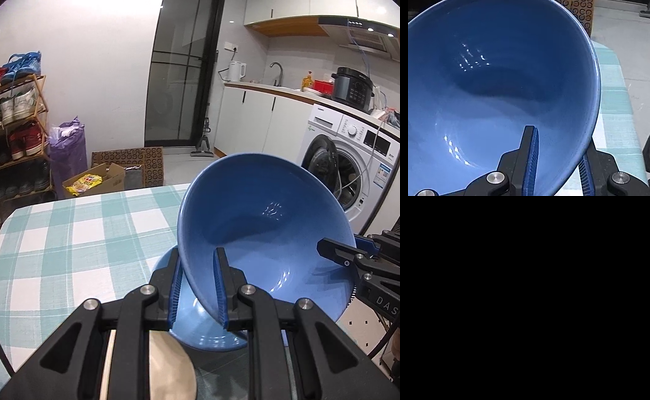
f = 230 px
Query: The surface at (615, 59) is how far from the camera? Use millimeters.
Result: Roughly 513 millimetres.
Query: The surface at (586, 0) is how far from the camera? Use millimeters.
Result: Roughly 1193 millimetres.
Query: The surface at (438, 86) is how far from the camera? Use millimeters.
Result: Roughly 196 millimetres.
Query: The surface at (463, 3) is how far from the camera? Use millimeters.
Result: Roughly 176 millimetres.
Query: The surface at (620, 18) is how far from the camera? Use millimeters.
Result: Roughly 1705 millimetres.
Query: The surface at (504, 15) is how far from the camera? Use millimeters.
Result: Roughly 177 millimetres.
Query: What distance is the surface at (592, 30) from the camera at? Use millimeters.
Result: It's 1531 millimetres away.
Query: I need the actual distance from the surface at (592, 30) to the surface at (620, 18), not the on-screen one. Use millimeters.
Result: About 384 millimetres apart.
